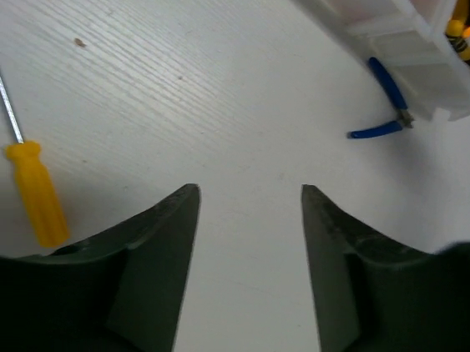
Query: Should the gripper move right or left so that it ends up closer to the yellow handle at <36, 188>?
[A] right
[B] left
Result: B
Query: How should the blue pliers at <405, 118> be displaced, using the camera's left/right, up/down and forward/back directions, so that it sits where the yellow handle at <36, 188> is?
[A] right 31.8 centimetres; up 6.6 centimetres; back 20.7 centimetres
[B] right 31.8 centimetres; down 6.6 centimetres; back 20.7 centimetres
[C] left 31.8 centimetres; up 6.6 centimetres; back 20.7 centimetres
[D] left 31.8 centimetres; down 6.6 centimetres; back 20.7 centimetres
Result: D
